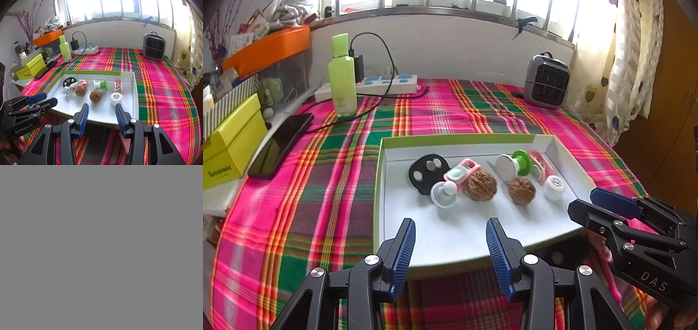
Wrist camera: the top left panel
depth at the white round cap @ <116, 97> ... 0.17 m
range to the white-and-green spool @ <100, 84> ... 0.20 m
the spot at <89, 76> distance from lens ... 0.25 m
